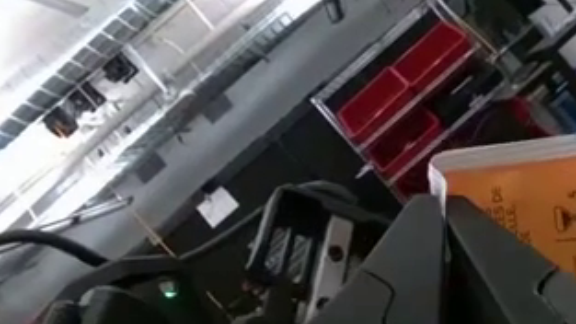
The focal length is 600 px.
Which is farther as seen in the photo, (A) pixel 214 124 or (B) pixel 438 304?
(A) pixel 214 124

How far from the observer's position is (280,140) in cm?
472.1

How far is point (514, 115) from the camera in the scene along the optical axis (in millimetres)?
3661

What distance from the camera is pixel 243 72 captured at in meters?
5.051

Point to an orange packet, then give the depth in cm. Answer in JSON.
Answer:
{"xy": [564, 219], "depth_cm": 10.6}

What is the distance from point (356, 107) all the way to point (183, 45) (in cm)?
130.5

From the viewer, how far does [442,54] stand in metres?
4.127

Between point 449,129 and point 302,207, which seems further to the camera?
point 449,129

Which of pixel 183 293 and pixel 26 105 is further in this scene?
pixel 26 105

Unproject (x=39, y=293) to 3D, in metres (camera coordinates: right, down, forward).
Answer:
(-1.881, 1.007, 5.046)

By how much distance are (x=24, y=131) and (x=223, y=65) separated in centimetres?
141.3

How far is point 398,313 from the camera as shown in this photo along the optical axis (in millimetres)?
64

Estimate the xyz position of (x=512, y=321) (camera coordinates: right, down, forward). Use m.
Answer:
(0.024, 0.017, 0.061)

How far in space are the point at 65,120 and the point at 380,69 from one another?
2242 millimetres

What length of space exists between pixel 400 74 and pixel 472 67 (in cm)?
52.1

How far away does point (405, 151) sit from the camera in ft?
13.673

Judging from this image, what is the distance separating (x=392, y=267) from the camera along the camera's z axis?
75mm

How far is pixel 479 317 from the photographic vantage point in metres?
0.074
